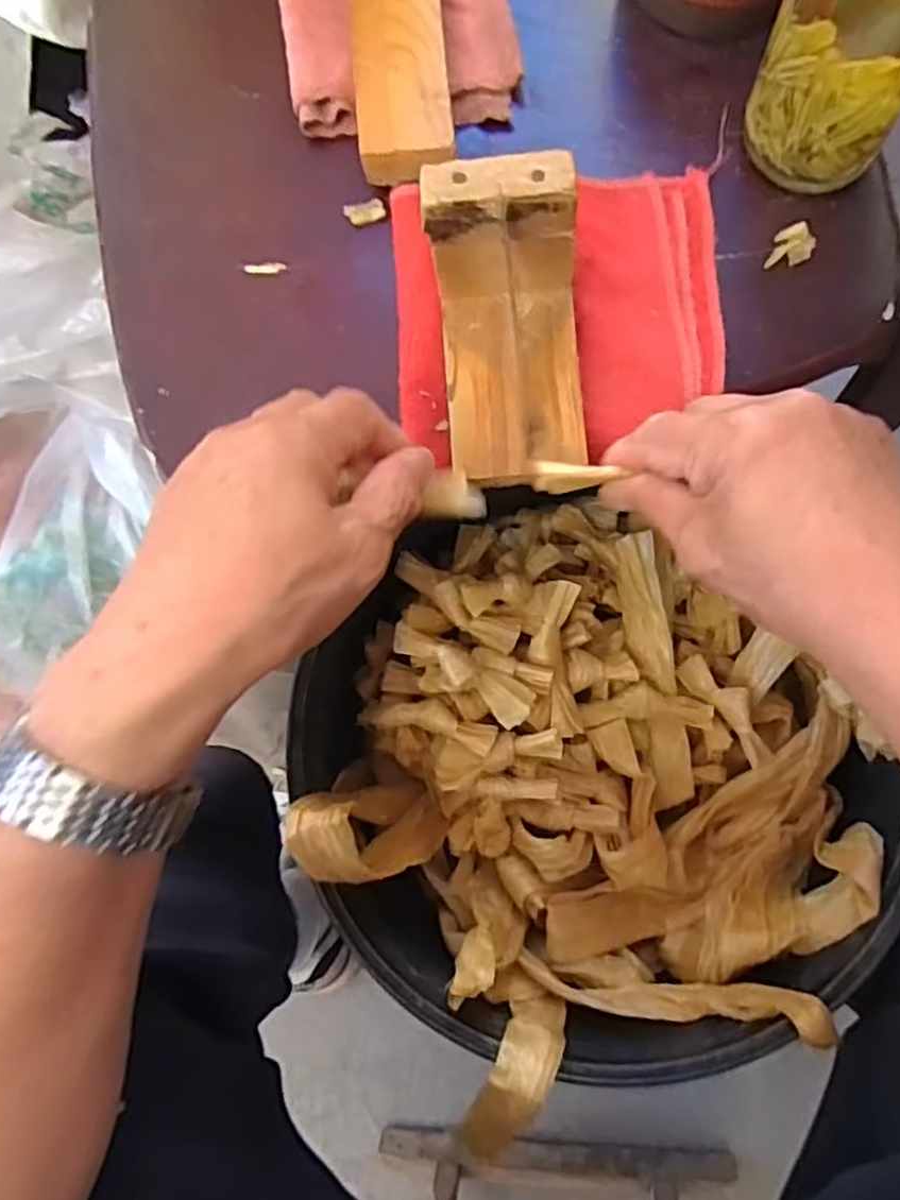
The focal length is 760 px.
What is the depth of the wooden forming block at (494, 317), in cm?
32.2
